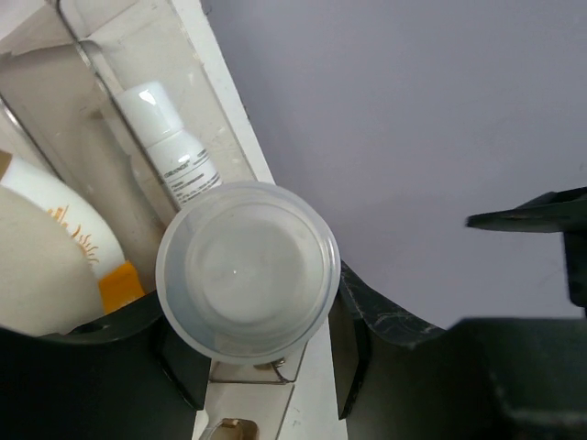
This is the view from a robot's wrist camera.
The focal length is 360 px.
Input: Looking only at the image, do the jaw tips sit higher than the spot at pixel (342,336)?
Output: yes
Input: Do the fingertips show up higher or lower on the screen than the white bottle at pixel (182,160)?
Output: lower
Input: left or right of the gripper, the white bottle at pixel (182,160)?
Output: left
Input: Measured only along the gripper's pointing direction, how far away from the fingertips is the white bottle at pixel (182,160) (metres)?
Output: around 0.078m
